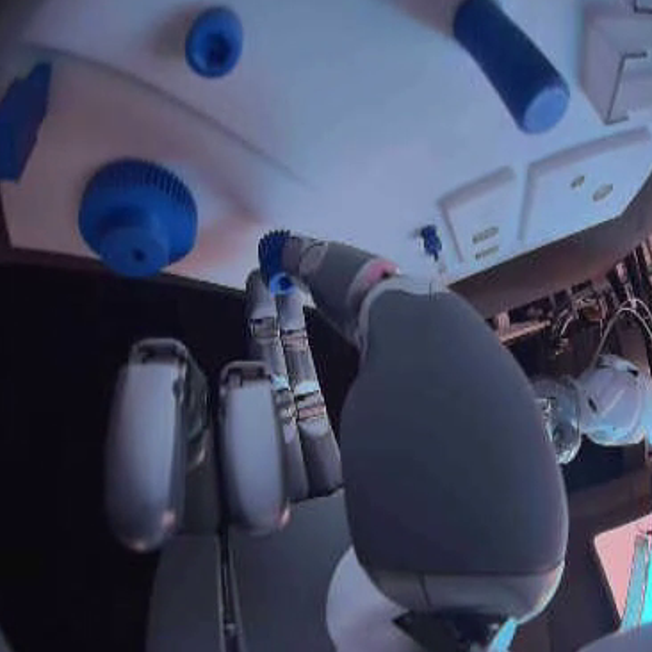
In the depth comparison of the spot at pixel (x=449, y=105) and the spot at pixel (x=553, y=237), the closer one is the spot at pixel (x=449, y=105).
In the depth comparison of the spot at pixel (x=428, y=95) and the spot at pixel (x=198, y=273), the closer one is the spot at pixel (x=428, y=95).
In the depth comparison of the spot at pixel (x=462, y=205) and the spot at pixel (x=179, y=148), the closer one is the spot at pixel (x=179, y=148).
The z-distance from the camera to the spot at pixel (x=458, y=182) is 12.6 centimeters.
